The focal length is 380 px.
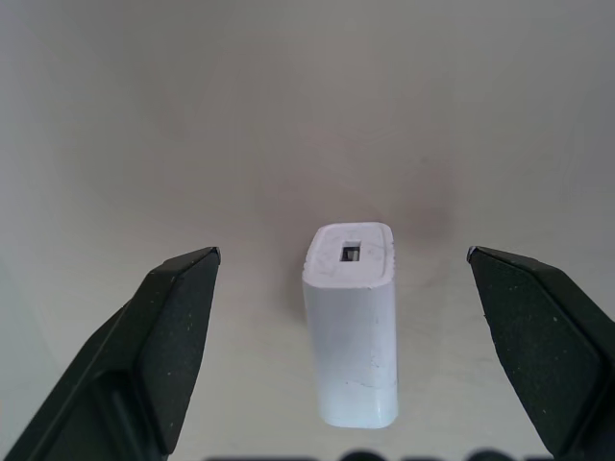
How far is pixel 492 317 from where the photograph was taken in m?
0.093

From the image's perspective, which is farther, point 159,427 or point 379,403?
point 379,403

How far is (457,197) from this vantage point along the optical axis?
11.4cm

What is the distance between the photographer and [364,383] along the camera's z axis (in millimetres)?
108

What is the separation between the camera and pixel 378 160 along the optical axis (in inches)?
4.48

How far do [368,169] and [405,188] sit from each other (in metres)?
0.013

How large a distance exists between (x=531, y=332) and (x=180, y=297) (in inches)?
2.75

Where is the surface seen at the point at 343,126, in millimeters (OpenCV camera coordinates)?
(11, -31, 111)

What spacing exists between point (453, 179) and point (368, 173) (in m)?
0.025

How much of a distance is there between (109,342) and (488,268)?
85 mm

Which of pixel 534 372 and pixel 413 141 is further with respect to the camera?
pixel 413 141

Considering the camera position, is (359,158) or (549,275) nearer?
(549,275)

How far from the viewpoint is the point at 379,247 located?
0.355ft

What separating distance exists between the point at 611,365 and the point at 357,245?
6.4 cm

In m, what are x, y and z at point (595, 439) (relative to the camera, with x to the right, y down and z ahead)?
(0.047, 0.034, 0.061)

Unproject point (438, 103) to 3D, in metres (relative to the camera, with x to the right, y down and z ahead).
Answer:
(0.036, -0.036, 0.104)

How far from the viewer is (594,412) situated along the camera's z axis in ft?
0.198

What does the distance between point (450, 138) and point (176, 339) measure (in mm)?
88

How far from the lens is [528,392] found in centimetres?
7.6

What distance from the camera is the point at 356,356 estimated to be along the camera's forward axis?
0.346 ft

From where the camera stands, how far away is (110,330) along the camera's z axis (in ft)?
0.209
